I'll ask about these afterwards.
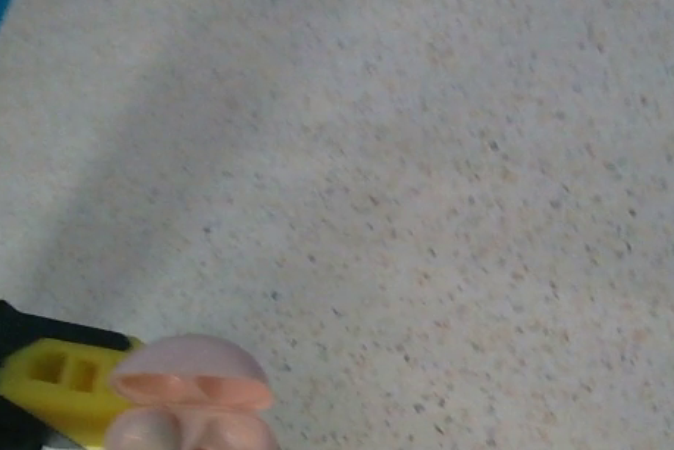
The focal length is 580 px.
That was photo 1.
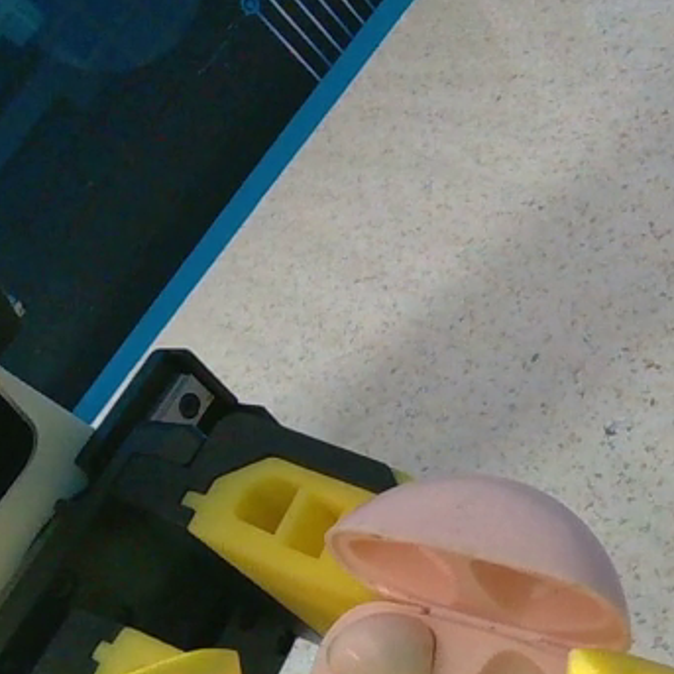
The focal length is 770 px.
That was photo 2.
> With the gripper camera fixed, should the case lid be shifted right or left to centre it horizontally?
Left
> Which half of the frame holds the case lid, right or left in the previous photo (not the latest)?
Left
